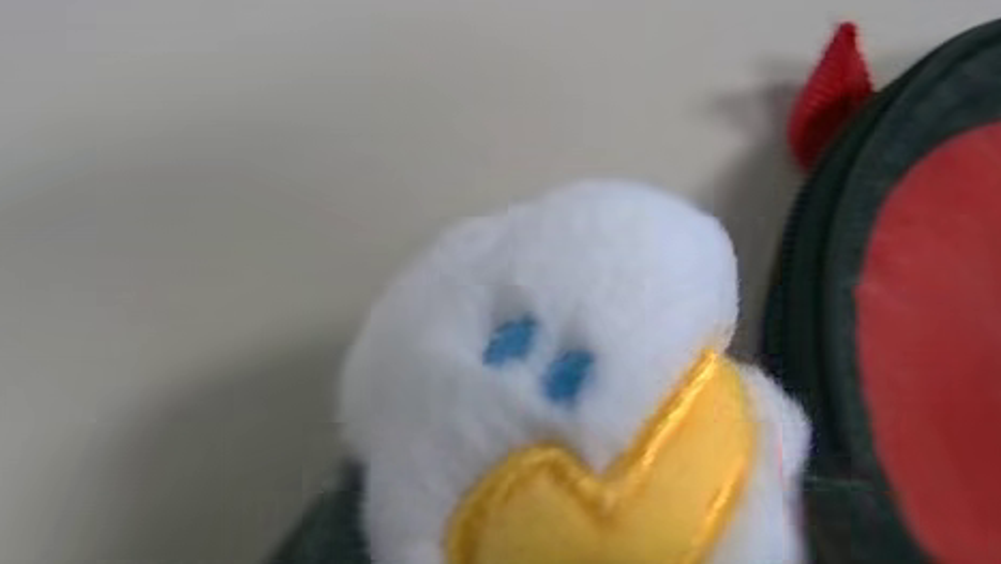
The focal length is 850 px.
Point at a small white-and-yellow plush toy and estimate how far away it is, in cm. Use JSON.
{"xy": [573, 498], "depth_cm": 6.9}
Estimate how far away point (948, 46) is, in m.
0.143
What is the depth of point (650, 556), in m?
0.069
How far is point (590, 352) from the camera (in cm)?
7.3
